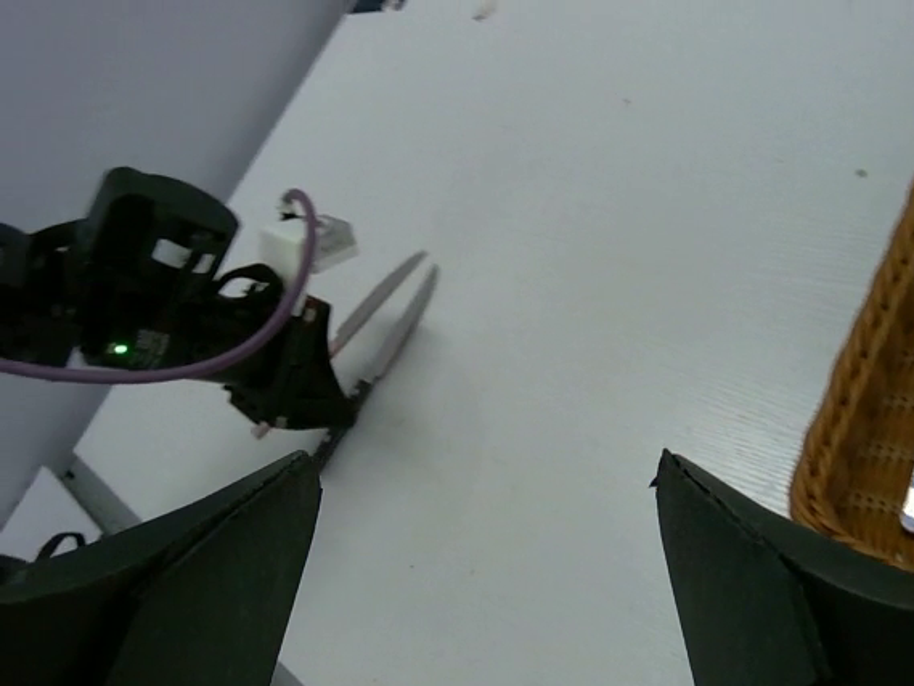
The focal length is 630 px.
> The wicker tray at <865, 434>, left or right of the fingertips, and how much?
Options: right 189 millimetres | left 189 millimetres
right 189 millimetres
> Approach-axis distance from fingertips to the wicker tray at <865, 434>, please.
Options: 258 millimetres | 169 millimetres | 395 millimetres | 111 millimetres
111 millimetres
